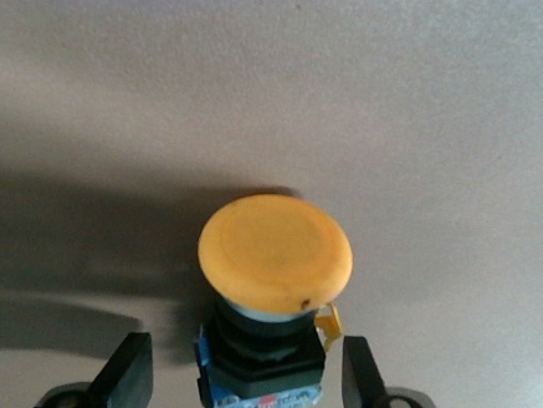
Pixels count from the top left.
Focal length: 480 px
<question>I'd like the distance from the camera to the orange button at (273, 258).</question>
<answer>Roughly 11 centimetres from the viewpoint.</answer>
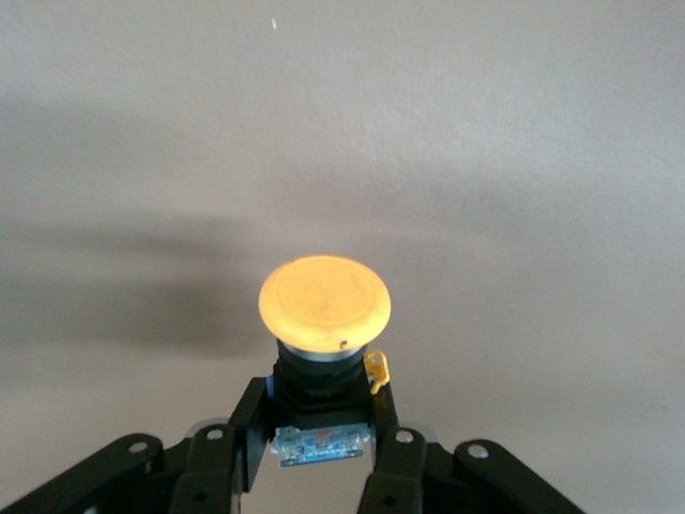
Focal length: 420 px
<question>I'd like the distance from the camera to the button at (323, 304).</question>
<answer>Roughly 12 centimetres from the viewpoint.</answer>
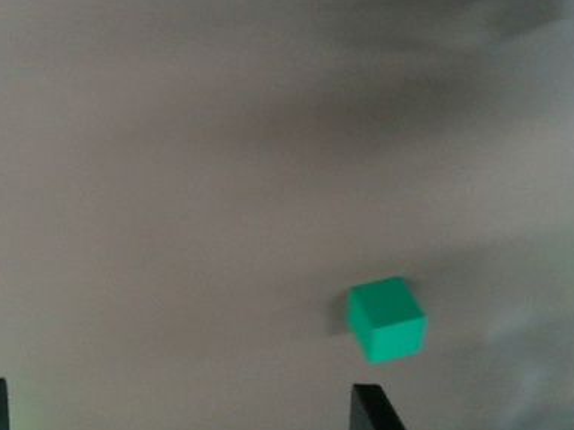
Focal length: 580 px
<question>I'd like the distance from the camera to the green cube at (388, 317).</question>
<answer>Roughly 52 centimetres from the viewpoint.</answer>
